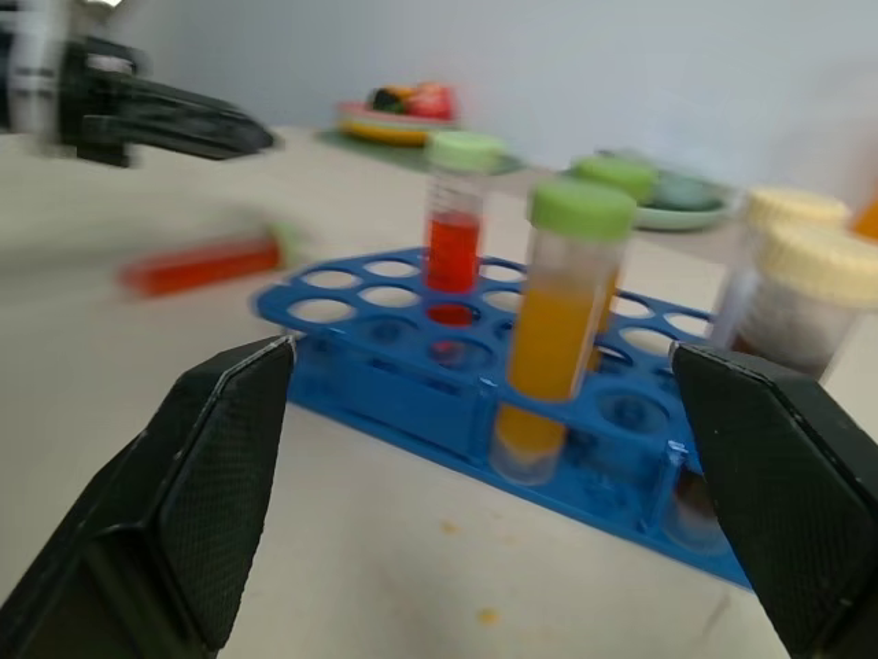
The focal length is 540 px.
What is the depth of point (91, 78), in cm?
26.1
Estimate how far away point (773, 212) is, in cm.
19.9
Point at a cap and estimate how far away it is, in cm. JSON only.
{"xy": [568, 206], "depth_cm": 16.8}
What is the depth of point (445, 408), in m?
0.220
